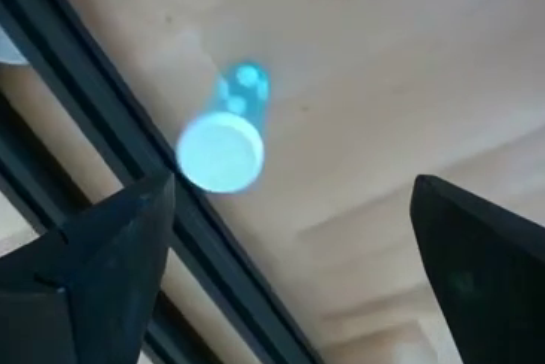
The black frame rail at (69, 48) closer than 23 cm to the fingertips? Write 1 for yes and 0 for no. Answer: 1
